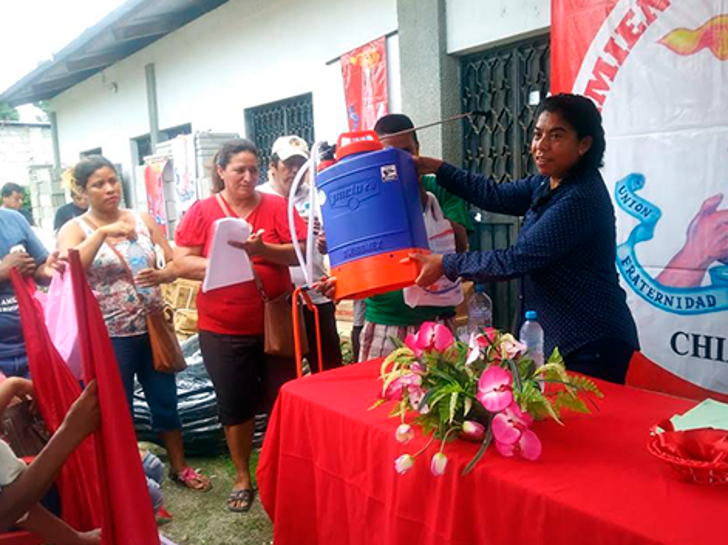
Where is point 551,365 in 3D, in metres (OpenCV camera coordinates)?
(0.44, 0.22, 1.38)

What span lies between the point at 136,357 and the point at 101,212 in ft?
2.31

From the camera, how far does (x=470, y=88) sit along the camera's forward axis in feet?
13.3

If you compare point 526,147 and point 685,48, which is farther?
point 526,147

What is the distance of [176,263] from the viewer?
8.87ft

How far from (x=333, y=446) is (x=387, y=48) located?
12.1 feet

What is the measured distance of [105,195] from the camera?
280cm

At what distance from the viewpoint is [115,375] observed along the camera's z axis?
1324 millimetres

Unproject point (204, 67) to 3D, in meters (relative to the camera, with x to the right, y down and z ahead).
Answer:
(-1.90, -2.47, 7.26)

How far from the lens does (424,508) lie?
4.51 feet

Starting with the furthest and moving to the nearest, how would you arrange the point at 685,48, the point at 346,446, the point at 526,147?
1. the point at 526,147
2. the point at 685,48
3. the point at 346,446

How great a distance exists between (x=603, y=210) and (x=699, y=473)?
0.84 m

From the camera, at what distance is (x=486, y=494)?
1.23 m

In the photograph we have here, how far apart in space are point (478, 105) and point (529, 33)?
0.64 meters

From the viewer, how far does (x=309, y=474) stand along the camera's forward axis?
1.86m

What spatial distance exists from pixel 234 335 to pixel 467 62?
2.55m

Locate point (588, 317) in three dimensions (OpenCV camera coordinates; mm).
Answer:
(656, 131, 1704)

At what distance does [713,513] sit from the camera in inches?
39.0

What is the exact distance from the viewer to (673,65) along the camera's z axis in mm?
2513

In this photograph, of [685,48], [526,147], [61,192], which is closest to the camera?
[685,48]

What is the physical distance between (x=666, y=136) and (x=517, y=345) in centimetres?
171

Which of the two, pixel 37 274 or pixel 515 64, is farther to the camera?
pixel 515 64

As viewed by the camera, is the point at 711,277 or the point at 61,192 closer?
the point at 711,277
